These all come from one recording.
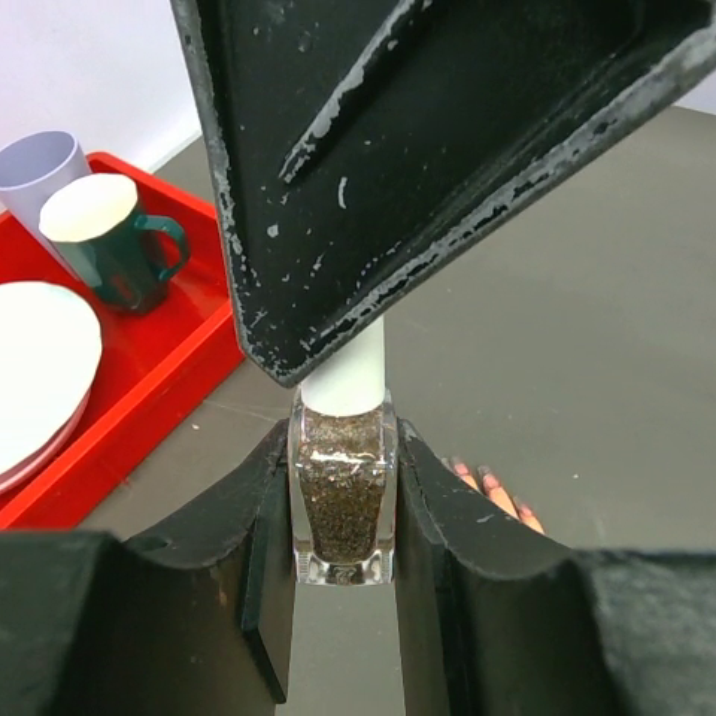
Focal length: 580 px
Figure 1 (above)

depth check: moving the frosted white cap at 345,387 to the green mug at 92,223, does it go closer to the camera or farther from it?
farther
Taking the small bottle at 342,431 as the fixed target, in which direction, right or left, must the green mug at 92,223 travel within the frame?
right
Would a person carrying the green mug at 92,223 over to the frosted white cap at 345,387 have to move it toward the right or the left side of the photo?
right
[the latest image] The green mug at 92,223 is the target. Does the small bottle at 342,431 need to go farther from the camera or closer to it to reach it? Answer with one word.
farther
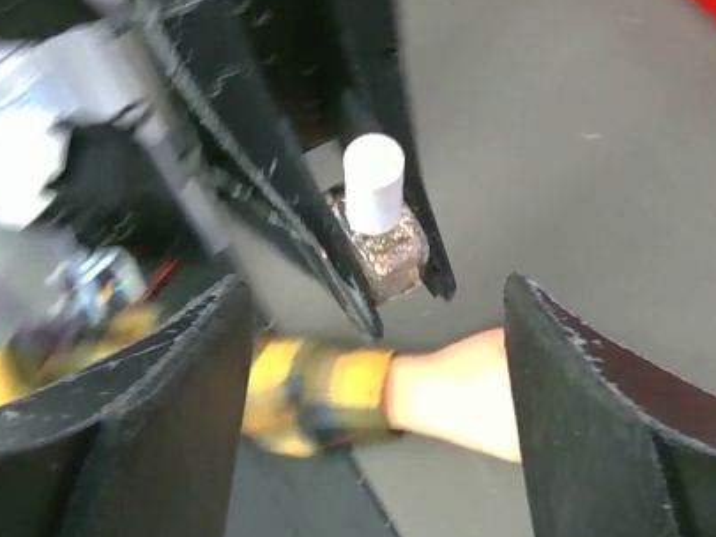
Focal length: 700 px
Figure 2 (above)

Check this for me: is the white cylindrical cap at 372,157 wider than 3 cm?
nope
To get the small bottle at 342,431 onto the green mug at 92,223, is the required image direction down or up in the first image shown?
up
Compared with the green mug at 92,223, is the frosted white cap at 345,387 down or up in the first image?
down
